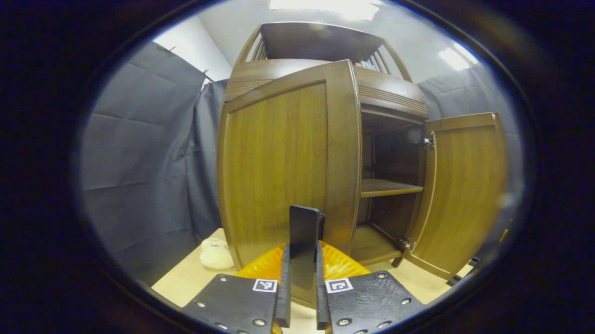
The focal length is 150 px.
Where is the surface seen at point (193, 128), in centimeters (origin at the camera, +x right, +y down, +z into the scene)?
(-93.0, -42.9, 105.7)

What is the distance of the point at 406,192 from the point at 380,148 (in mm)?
327

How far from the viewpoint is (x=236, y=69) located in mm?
298

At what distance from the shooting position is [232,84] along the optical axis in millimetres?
297

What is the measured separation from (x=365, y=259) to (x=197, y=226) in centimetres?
125.6

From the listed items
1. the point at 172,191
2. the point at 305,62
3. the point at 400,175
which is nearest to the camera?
the point at 305,62

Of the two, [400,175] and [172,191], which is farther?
[172,191]

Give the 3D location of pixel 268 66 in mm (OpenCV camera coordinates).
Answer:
(-75, -317, 302)

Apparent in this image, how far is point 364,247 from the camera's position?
47.0 centimetres

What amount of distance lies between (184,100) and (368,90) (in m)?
1.448

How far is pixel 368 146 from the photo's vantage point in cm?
66.1

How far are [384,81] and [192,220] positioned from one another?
1.534 m

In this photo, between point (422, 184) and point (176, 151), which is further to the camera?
point (176, 151)

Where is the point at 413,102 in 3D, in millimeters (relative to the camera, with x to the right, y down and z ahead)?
(370, -244, 313)

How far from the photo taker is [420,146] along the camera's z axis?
35.6cm

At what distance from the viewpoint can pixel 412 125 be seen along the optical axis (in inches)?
14.97

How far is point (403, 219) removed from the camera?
42.3 centimetres

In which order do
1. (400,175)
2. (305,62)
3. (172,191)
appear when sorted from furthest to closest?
1. (172,191)
2. (400,175)
3. (305,62)

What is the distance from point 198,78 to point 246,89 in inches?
58.81

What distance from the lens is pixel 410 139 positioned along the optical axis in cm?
40.3

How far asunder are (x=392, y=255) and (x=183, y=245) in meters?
1.345

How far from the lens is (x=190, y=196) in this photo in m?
0.977

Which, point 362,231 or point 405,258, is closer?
point 405,258
